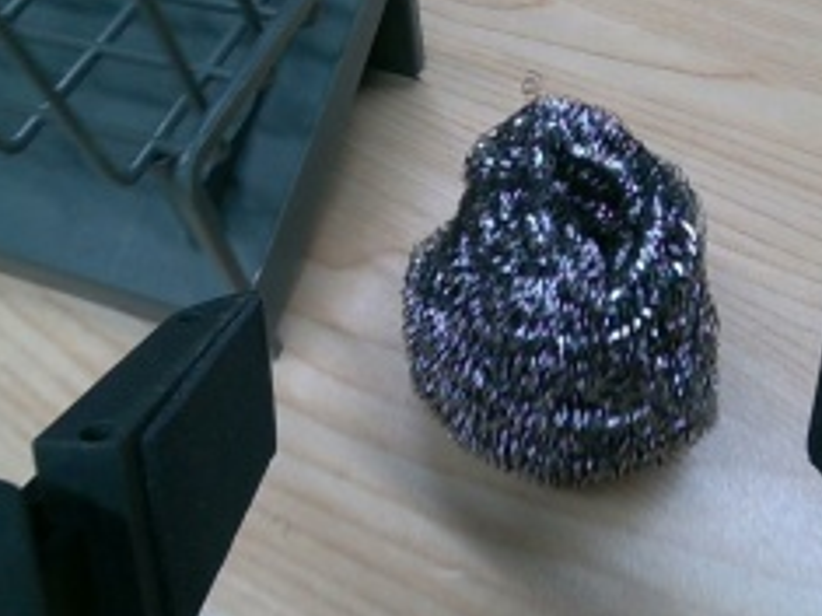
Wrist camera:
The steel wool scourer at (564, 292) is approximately 5.5 centimeters in width.
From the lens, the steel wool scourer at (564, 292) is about 12.6 centimeters away.
